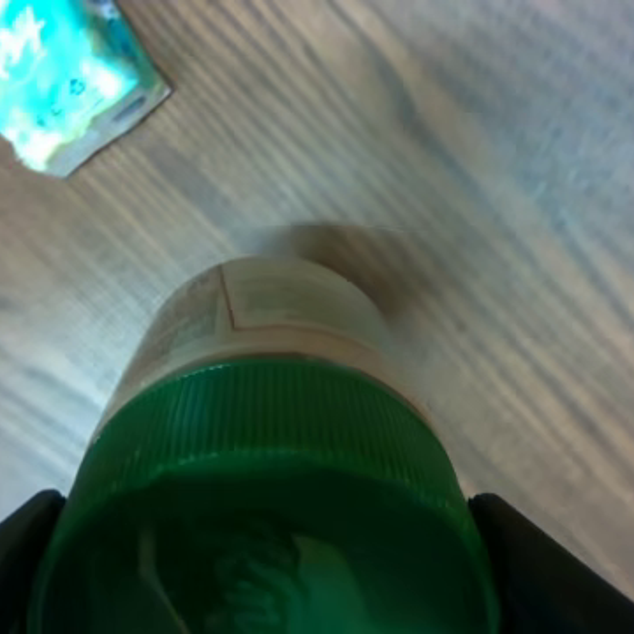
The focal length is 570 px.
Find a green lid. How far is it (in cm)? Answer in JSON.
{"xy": [265, 451], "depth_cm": 7.0}
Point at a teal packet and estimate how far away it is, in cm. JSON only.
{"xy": [46, 62], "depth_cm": 16.5}
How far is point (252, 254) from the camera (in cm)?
19.9
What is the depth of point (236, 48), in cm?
18.2
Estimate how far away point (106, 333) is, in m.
0.220
